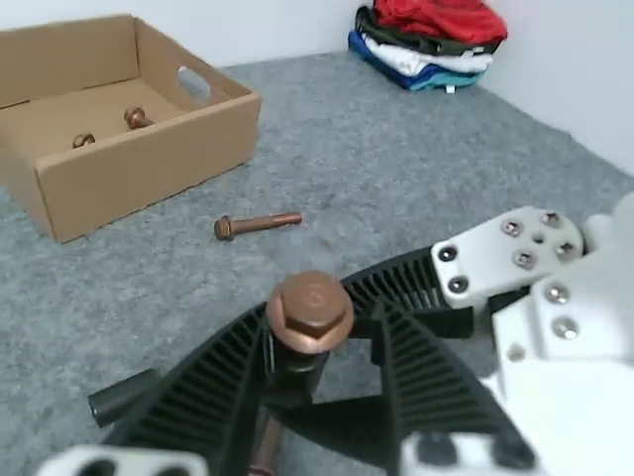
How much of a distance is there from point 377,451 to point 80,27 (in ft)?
1.50

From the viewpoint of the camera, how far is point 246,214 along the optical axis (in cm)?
37.8

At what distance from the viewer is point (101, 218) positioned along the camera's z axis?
1.083 feet

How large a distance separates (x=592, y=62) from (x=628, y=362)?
605 mm

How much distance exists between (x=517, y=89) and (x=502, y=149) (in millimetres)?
161

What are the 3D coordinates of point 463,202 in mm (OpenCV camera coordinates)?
(151, -36, 460)

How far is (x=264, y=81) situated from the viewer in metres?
0.56

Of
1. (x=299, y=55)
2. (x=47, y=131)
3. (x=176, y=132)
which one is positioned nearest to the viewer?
(x=176, y=132)

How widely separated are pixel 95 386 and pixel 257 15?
478 millimetres

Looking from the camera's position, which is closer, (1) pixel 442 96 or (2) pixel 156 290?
(2) pixel 156 290

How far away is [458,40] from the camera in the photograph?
636 mm

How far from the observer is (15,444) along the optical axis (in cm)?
22.2

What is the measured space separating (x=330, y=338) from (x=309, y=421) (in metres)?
0.04

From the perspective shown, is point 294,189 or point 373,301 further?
point 294,189

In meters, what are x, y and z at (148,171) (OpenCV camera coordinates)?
(-0.126, -0.050, 0.337)

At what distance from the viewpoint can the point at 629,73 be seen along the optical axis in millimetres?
551

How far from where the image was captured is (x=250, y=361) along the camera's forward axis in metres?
0.10

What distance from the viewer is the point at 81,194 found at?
304 millimetres

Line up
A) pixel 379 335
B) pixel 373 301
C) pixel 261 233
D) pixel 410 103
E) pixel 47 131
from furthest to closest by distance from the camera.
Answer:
1. pixel 410 103
2. pixel 47 131
3. pixel 261 233
4. pixel 373 301
5. pixel 379 335

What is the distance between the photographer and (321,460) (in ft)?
0.82

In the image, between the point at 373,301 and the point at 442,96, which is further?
the point at 442,96

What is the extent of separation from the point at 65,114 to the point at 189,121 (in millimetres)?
162

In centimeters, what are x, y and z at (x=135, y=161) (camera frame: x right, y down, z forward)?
(-12.9, -5.5, 32.2)
